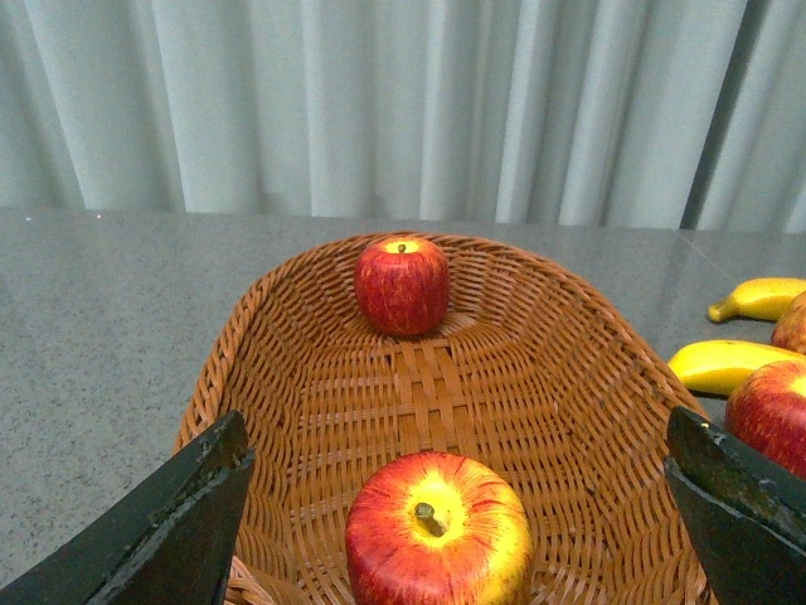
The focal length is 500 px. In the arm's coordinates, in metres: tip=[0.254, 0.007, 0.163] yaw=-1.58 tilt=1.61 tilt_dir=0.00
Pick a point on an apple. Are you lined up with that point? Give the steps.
Apple: at (437, 536)
Where the gripper would land, going straight down: below the picture
Error right in the picture ~ 0.006 m
Error up in the picture ~ 0.037 m
Picture right, in the arm's axes = (cos(yaw), sin(yaw)) = (cos(-1.58), sin(-1.58)) = (-0.009, -1.000)
Picture up, in the arm's axes = (-sin(yaw), cos(yaw)) = (1.000, -0.009)
Move = error right * picture right + error up * picture up = 0.006 * (-0.009, -1.000) + 0.037 * (1.000, -0.009) = (0.037, -0.006) m
Target = tip + move = (0.254, 0.007) + (0.037, -0.006) = (0.291, 0.001) m
Distance to move = sqrt(0.037**2 + (-0.006)**2) = 0.037 m
Lined up (within 0.02 m)? 0.037 >= 0.02, so no
